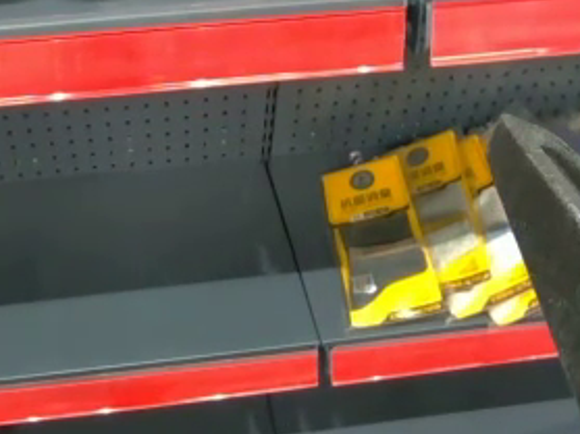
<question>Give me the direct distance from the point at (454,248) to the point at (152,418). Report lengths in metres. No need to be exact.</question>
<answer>Around 0.55 metres.</answer>
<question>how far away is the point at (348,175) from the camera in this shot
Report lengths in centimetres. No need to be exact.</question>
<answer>88 centimetres, roughly.</answer>
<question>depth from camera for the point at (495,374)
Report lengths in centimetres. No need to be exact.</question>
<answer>That's 118 centimetres.</answer>
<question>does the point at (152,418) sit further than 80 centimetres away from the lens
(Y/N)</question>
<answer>Y.</answer>
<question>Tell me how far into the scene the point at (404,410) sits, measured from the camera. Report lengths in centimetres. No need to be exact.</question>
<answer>Close to 112 centimetres.</answer>
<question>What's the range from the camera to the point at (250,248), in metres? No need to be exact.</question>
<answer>0.82 metres or so.</answer>
